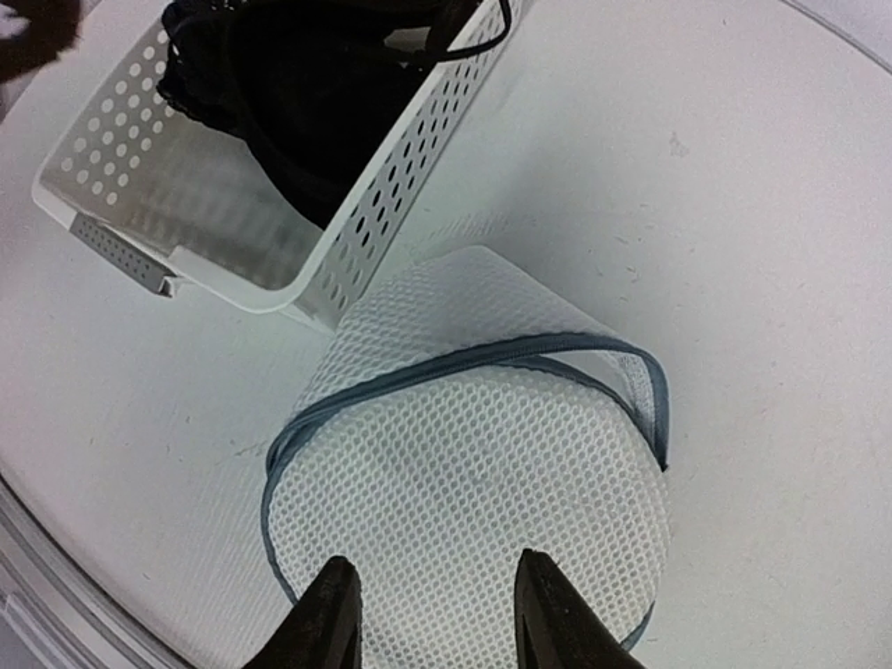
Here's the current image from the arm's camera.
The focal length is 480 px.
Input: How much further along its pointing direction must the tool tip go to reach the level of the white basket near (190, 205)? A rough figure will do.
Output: about 23 centimeters
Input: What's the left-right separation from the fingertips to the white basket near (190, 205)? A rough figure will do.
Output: left 16 centimeters
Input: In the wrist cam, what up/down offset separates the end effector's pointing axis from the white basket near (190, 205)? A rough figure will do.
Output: up 4 centimeters
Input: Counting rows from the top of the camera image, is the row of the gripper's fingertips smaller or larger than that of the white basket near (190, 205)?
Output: larger
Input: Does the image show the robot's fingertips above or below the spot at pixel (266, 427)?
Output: below
